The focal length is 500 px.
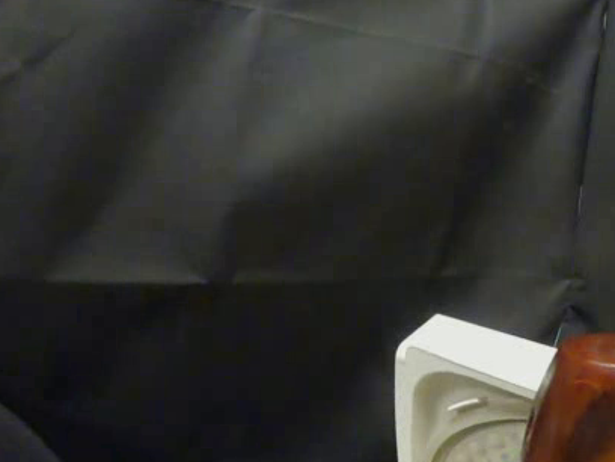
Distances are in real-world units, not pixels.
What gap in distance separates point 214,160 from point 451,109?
0.438 metres

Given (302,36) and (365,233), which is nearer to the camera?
(302,36)

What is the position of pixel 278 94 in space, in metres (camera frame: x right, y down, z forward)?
(-0.064, -0.241, 0.767)

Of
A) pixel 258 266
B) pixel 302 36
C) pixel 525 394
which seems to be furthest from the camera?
pixel 258 266

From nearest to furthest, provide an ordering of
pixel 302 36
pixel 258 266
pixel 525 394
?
1. pixel 525 394
2. pixel 302 36
3. pixel 258 266

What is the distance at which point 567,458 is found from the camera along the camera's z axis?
2.81 inches

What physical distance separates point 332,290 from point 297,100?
0.388 metres

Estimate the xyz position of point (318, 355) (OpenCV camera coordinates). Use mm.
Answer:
(10, 266, 925)

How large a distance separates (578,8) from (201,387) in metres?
1.127

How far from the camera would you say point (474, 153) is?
0.883 metres

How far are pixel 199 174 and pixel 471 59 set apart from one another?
0.534 metres

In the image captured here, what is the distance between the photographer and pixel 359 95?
2.603 feet

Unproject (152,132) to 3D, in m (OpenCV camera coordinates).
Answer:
(-0.267, -0.170, 0.745)

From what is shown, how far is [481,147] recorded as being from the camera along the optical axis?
87.9 cm

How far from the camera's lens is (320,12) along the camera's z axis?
740 mm

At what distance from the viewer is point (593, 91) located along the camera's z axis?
2.647 feet

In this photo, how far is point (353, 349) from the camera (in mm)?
952

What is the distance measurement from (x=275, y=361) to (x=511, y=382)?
0.730 m

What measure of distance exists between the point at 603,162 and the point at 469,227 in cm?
30.3

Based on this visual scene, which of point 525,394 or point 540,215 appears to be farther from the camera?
point 540,215

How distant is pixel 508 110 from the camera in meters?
0.862

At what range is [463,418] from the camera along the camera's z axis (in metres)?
0.233

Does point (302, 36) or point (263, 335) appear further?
point (263, 335)
